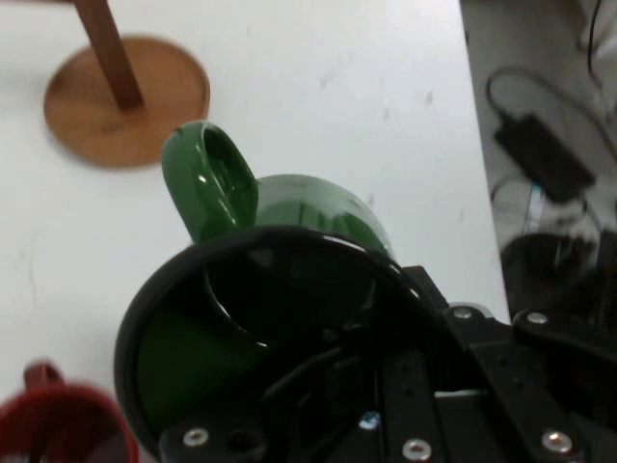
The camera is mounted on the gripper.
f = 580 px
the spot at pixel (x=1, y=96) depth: 54.9 cm
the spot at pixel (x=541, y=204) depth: 122.6 cm
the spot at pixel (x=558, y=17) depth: 145.8 cm
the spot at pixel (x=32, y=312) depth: 45.6 cm
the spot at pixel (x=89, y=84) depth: 54.4 cm
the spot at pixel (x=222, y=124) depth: 54.4 cm
